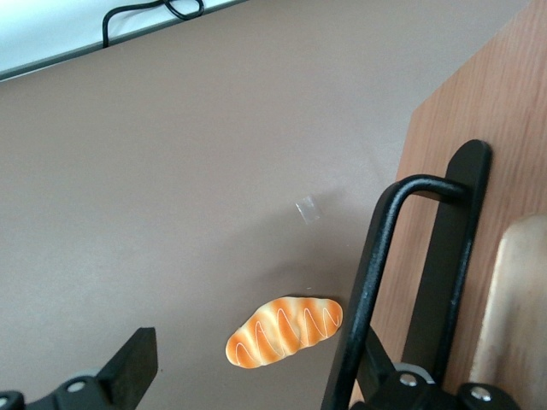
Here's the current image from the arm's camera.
How far from the tips of my gripper is the striped orange bread roll at pixel (283, 331)?
=> Something like 21.5 centimetres.
What's the z-distance of the handle at pixel (380, 273) from the camera?
=> 12.9 centimetres from the camera.
Need the vertical delta between the gripper's pointing axis and the handle at pixel (380, 273) in gripper coordinates.
=> Go 3.3 centimetres up.
Is the gripper currently to the right of the handle at pixel (380, 273), so that it must move left? Reply YES or NO.
=> NO
